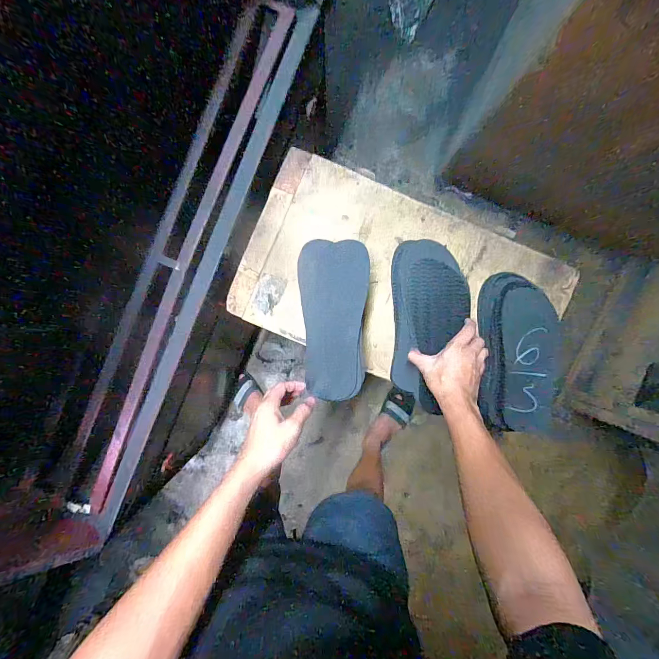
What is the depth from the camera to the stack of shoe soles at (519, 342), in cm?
67.3
